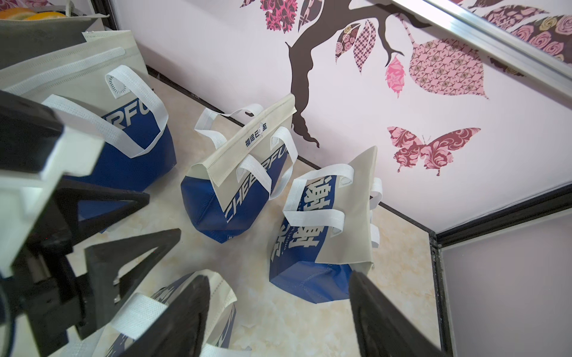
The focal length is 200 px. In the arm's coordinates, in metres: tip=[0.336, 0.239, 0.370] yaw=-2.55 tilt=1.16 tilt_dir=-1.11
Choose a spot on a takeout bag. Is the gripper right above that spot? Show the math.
Takeout bag: at (328, 236)
Going straight down, the gripper lands at: (226, 328)
Error right in the picture ≈ 0.120 m
Error up in the picture ≈ 0.098 m
Picture right, in the arm's axes = (cos(yaw), sin(yaw)) = (cos(-2.55), sin(-2.55)) = (-0.830, -0.558)
Picture up, in the arm's axes = (-sin(yaw), cos(yaw)) = (0.558, -0.830)
Move = error right × picture right + error up × picture up = 0.120 × (-0.830, -0.558) + 0.098 × (0.558, -0.830) = (-0.045, -0.148) m
Target = tip + move = (0.336, 0.239) + (-0.045, -0.148) = (0.291, 0.091) m
Distance to move = √((-0.045)² + (-0.148)²) = 0.155 m
Lined up (within 0.02 m)? 0.155 ≥ 0.02, so no
